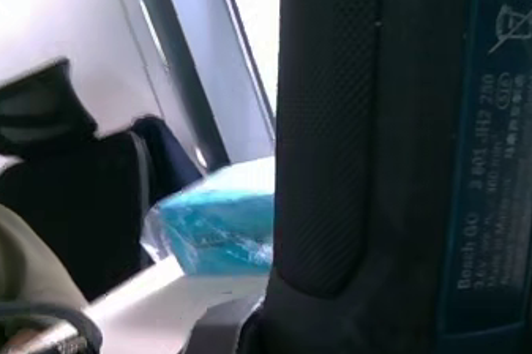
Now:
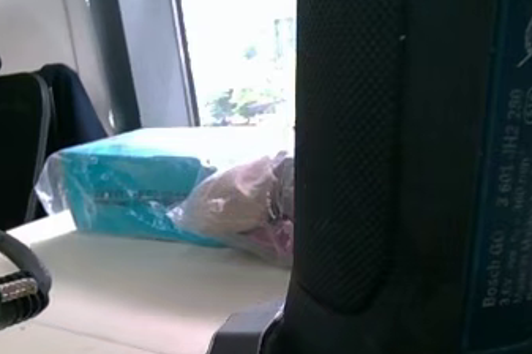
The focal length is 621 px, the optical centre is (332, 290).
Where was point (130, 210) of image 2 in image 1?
[226, 250]
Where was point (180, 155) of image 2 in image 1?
[262, 193]
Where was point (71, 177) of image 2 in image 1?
[171, 228]
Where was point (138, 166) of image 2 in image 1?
[226, 209]
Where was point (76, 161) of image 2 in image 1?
[172, 214]
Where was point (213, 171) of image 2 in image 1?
hidden
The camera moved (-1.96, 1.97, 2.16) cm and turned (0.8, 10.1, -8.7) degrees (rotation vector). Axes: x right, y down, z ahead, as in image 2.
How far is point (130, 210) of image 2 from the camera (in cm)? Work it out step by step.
In image 1: (226, 250)
Lens distortion: small
With the camera's turn undone = (226, 250) rotated by (-0.8, -10.1, 8.7) degrees = (116, 232)
Disparity in y = 232 - 210 = 22 px
Pixels from centre = 232 - 290 = -58 px
Depth = (focal length * move down - pixels from centre * move ahead) / disparity = (621 * 1.97 - (-58) * 2.16) / 22 = (1223.37 - (-125.28)) / 22 = 1348.65 / 22 = 61.3 cm
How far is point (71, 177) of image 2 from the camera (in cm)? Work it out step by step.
In image 1: (171, 228)
Lens distortion: small
With the camera's turn undone = (171, 228) rotated by (-0.8, -10.1, 8.7) degrees = (60, 199)
Disparity in y = 199 - 177 = 22 px
Pixels from centre = 199 - 290 = -91 px
Depth = (focal length * move down - pixels from centre * move ahead) / disparity = (621 * 1.97 - (-91) * 2.16) / 22 = (1223.37 - (-196.56)) / 22 = 1419.93 / 22 = 64.5 cm
